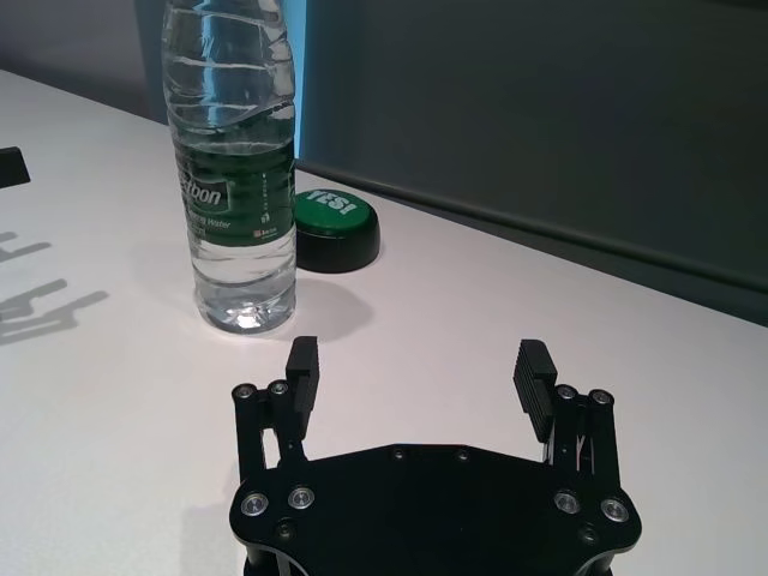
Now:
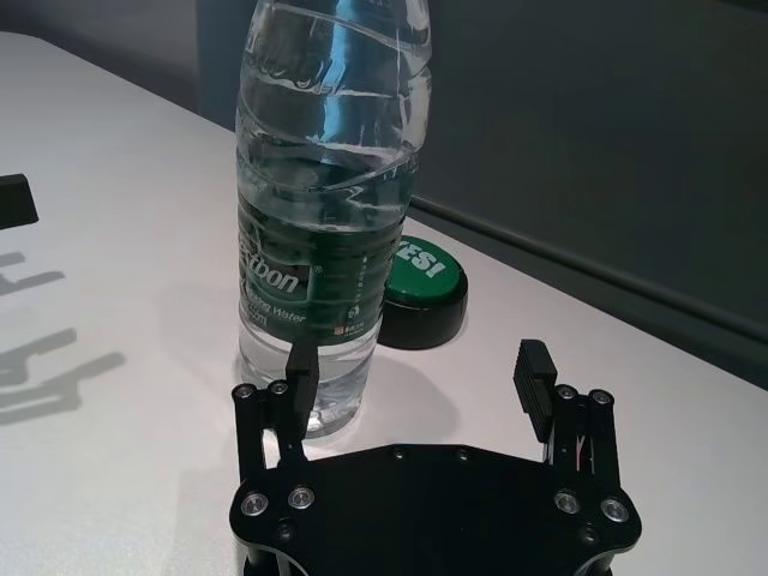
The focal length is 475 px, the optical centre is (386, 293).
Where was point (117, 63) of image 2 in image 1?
[73, 84]
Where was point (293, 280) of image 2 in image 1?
[217, 194]
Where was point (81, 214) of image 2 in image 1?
[58, 201]
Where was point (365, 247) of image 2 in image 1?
[261, 166]
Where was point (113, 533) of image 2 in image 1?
[110, 396]
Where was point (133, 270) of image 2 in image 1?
[107, 237]
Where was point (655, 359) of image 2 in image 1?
[541, 266]
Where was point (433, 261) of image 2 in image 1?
[346, 202]
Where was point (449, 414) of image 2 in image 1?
[365, 312]
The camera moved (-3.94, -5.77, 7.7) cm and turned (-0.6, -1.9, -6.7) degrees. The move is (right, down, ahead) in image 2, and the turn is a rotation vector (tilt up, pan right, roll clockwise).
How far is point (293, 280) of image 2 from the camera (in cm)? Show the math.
Match in image 1: (217, 194)
Lens distortion: small
Corrected for the turn = (217, 194) rotated by (0.6, 1.9, 6.7) degrees = (247, 172)
Disparity in y = 172 - 280 = -108 px
Pixels from centre = 172 - 293 = -121 px
Depth = (focal length * move down - pixels from centre * move ahead) / disparity = (475 * (-5.77) - (-121) * 7.7) / (-108) = (-2740.75 - (-931.7)) / (-108) = -1809.05 / (-108) = 16.8 cm
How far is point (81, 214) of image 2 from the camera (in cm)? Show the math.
Match in image 1: (58, 201)
Lens distortion: small
Corrected for the turn = (58, 201) rotated by (0.6, 1.9, 6.7) degrees = (93, 162)
Disparity in y = 162 - 214 = -52 px
Pixels from centre = 162 - 293 = -131 px
Depth = (focal length * move down - pixels from centre * move ahead) / disparity = (475 * (-5.77) - (-131) * 7.7) / (-52) = (-2740.75 - (-1008.7)) / (-52) = -1732.05 / (-52) = 33.3 cm
